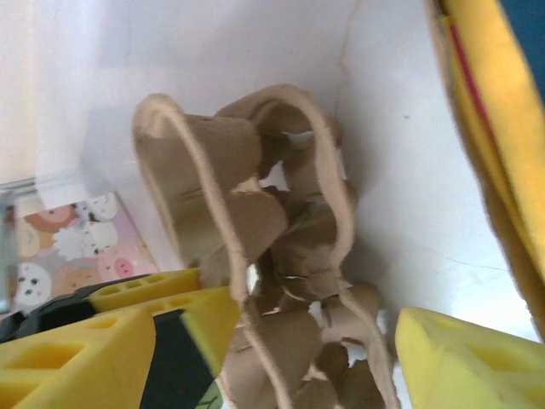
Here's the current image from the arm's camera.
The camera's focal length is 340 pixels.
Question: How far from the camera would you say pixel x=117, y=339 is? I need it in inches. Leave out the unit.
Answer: 2.9

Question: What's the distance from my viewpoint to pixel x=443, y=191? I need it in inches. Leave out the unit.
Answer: 6.6

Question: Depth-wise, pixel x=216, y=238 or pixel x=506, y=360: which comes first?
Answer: pixel x=506, y=360

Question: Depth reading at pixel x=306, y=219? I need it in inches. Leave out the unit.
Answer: 8.5

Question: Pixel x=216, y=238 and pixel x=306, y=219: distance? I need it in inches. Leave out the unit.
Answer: 2.3

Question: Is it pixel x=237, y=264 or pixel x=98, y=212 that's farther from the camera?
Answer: pixel x=98, y=212

